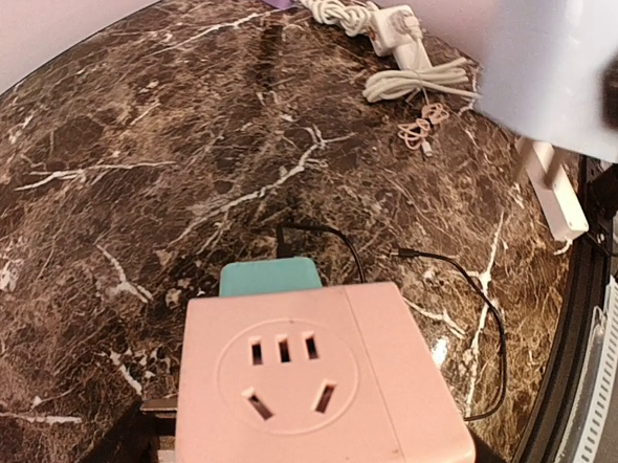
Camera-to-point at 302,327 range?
3.4 inches.
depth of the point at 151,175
12.2 inches.
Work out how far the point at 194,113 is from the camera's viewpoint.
14.0 inches.
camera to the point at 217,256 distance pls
11.3 inches.
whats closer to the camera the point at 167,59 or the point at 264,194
The point at 264,194.
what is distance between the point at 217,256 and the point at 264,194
2.9 inches.
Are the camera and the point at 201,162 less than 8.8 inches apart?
Nope.
